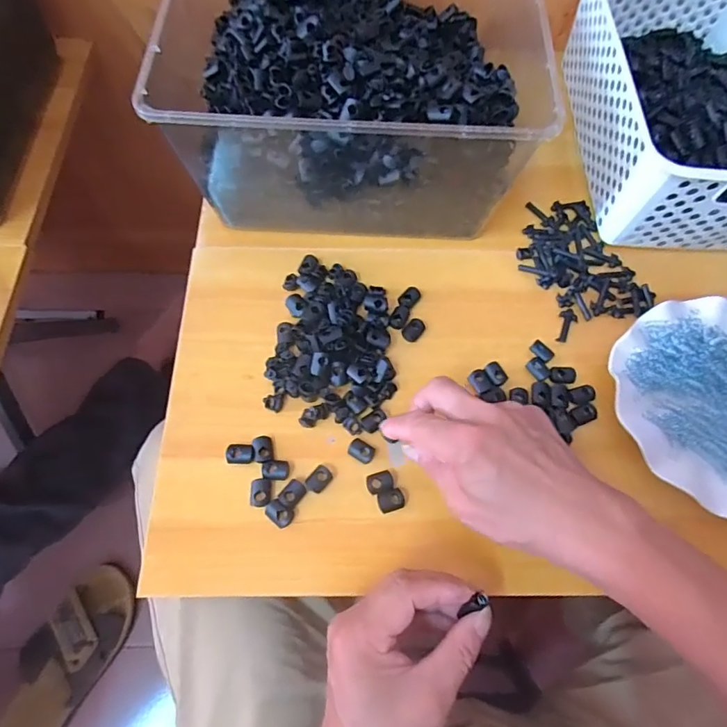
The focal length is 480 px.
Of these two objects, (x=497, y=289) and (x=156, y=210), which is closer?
(x=497, y=289)

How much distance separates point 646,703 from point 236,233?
0.54 metres

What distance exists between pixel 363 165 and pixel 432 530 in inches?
11.46

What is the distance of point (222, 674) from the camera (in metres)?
0.36

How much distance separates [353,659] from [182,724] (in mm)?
183

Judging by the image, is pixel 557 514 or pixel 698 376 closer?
pixel 557 514

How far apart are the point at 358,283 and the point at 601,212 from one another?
0.24 m

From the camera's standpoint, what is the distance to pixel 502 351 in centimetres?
42.1

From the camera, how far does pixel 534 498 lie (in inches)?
10.81

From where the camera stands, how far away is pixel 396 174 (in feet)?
1.25

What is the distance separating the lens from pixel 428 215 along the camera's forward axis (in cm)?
43.1

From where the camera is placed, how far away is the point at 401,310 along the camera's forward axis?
1.415 ft

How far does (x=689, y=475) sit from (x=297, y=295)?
0.34m

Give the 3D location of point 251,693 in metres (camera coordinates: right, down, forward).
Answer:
(-0.083, 0.243, 0.356)

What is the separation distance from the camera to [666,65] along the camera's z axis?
20.11 inches

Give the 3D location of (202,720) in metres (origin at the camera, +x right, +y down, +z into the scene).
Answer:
(-0.117, 0.259, 0.351)

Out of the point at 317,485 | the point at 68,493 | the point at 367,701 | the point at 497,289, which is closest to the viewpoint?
the point at 367,701

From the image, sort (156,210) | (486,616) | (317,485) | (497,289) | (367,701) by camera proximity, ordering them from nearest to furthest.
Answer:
(367,701)
(486,616)
(317,485)
(497,289)
(156,210)

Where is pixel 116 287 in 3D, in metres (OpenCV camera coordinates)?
(-0.500, -0.154, 0.977)

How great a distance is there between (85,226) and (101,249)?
5.2 centimetres

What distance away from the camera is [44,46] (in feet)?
1.68

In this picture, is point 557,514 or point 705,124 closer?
point 557,514

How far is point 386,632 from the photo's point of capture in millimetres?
270
